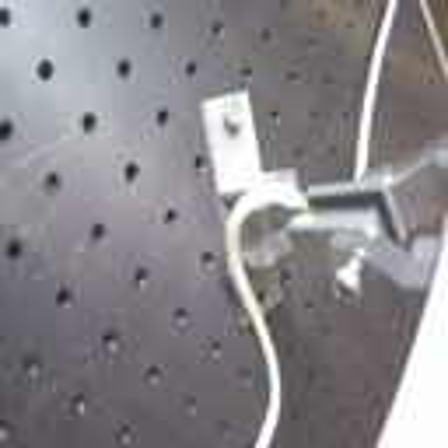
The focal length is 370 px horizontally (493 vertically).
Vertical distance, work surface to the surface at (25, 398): 0.000 m
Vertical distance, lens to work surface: 0.147 m
